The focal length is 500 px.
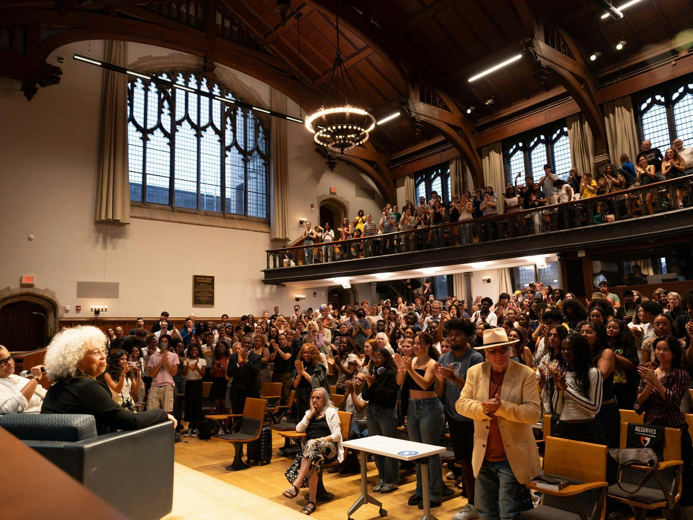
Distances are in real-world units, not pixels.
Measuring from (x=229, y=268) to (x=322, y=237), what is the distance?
10.6 ft

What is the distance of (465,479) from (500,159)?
13299 millimetres

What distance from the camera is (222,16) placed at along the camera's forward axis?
16.7 meters

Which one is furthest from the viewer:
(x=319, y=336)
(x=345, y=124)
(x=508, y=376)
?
(x=345, y=124)

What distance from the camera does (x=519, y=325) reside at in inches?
266

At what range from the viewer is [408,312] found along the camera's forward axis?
31.3 ft

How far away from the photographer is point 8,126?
42.8ft

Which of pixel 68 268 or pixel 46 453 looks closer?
pixel 46 453

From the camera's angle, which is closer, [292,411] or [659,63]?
[292,411]

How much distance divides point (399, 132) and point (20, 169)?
39.3 feet

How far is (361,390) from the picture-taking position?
5631mm

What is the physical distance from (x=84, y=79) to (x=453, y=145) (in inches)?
435

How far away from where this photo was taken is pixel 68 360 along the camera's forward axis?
284cm

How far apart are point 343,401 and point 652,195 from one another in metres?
7.89

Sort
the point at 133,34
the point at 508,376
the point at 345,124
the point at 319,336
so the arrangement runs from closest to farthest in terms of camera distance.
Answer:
the point at 508,376
the point at 319,336
the point at 345,124
the point at 133,34

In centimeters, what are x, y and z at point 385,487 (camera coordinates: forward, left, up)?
(476, -37, -216)

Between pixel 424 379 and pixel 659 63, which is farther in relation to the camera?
pixel 659 63

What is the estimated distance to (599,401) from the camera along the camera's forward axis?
3311 millimetres

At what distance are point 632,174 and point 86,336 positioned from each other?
1096 cm

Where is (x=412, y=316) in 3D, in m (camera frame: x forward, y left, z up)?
(8.57, -1.12, -0.98)

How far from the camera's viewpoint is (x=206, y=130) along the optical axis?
16.9 metres

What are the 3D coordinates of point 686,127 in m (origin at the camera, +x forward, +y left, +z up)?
(12.12, -8.30, 3.24)

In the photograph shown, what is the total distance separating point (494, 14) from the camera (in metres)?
13.6
